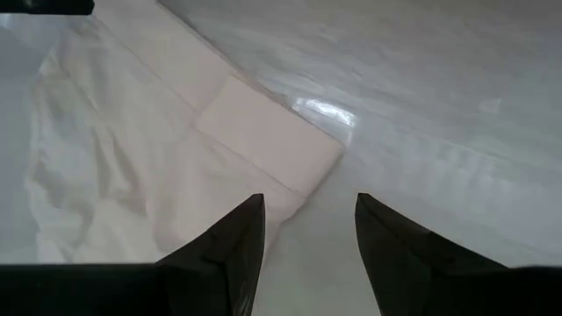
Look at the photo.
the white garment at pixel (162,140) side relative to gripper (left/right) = left
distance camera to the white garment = 21.2 cm
